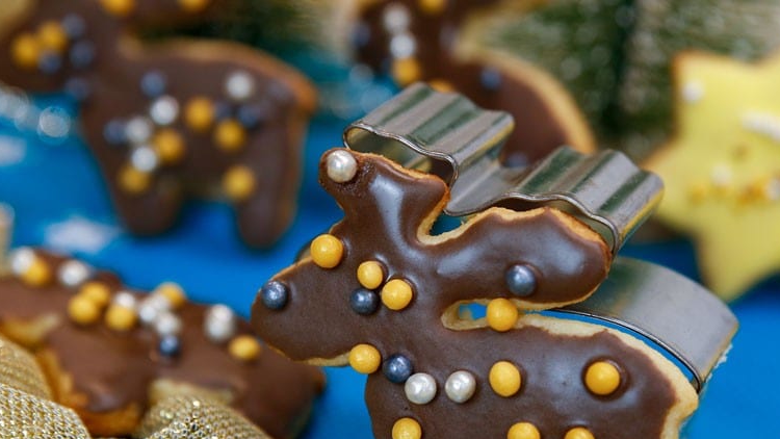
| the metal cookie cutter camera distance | 26.5cm. |
